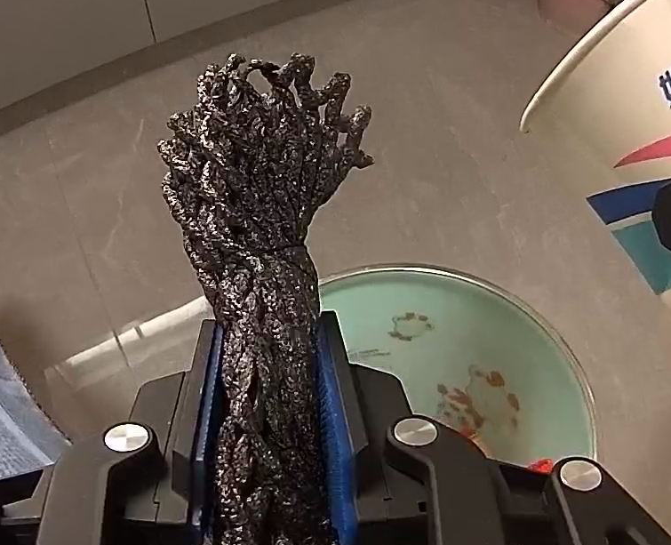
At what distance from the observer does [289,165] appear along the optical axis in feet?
0.382

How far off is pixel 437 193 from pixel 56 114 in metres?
0.792

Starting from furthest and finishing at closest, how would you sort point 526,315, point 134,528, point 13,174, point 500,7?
point 500,7 > point 13,174 > point 526,315 > point 134,528

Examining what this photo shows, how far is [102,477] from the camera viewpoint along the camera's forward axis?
66 mm

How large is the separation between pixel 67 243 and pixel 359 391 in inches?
34.19

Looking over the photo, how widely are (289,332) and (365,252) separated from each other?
28.98 inches

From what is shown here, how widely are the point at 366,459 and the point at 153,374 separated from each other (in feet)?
2.282

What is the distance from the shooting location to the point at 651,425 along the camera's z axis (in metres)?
0.665

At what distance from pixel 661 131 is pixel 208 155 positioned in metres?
0.105

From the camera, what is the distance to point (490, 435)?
384mm

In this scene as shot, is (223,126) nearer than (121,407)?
Yes

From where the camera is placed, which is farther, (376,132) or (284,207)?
(376,132)

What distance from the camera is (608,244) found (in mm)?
841

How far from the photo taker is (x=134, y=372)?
0.719 m

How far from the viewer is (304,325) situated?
0.107 meters

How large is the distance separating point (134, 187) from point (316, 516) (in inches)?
35.88

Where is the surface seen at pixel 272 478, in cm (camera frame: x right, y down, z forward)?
(-0.9, 3.4, 8.5)

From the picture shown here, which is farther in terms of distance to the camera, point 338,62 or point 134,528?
point 338,62

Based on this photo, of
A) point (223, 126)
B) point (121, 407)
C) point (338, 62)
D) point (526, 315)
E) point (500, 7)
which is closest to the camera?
point (223, 126)

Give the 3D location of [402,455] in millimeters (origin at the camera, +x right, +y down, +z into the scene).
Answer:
(10, 27, 79)

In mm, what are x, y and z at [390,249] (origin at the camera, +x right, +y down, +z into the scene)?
(84, -34, 839)

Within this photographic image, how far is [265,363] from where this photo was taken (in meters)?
0.097

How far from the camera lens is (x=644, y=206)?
12.2 cm
